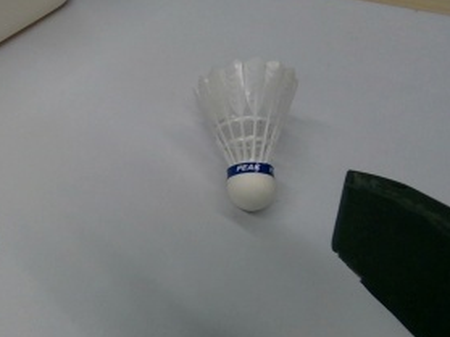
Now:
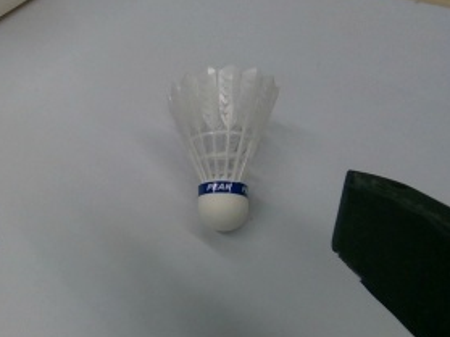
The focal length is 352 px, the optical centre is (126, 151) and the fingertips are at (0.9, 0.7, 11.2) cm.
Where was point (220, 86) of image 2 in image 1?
[246, 76]
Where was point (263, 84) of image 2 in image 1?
[285, 75]
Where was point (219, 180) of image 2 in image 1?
[248, 161]
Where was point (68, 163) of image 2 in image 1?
[95, 157]
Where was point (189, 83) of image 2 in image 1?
[217, 74]
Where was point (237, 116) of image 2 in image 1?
[263, 103]
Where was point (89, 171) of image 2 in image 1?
[117, 163]
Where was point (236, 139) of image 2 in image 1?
[262, 124]
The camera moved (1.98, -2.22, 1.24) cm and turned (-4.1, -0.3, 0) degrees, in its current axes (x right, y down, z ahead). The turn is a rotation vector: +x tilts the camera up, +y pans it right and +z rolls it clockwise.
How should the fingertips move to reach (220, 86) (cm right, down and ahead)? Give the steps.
Match in image 1: (246, 76)
Lens distortion: small
Without the rotation = (246, 76) rotated by (4.1, 0.3, 0) degrees = (250, 49)
Parallax in y = 49 - 86 = -37 px
Pixels from centre = 49 - 151 = -102 px
Depth = (focal length * move down - pixels from centre * move ahead) / parallax = (352 * (-2.22) - (-102) * 1.24) / (-37) = (-781.44 - (-126.48)) / (-37) = -654.96 / (-37) = 17.7 cm
Right of the camera = (x - centre x) * depth / focal length = (220 - 126) * 17.7 / 352 = 4.7 cm
Down from the camera = (y - centre y) * depth / focal length = (86 - 151) * 17.7 / 352 = -3.3 cm
From the fingertips = (right, down, depth) - fingertips = (4.7, -3.3, 17.7) - (0.9, 0.7, 11.2) = (3.8, -4.0, 6.5) cm
Would closing now pinch that exact spot? no
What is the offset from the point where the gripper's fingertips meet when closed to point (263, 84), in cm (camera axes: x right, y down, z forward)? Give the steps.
Match in image 1: (285, 75)
Lens distortion: small
Without the rotation = (285, 75) rotated by (4.1, 0.3, 0) degrees = (290, 48)
Parallax in y = 48 - 84 = -36 px
Pixels from centre = 48 - 151 = -103 px
Depth = (focal length * move down - pixels from centre * move ahead) / parallax = (352 * (-2.22) - (-103) * 1.24) / (-36) = (-781.44 - (-127.72)) / (-36) = -653.72 / (-36) = 18.2 cm
Right of the camera = (x - centre x) * depth / focal length = (263 - 126) * 18.2 / 352 = 7.1 cm
Down from the camera = (y - centre y) * depth / focal length = (84 - 151) * 18.2 / 352 = -3.5 cm
From the fingertips = (right, down, depth) - fingertips = (7.1, -3.5, 18.2) - (0.9, 0.7, 11.2) = (6.2, -4.2, 7.0) cm
Would closing now pinch that exact spot? no
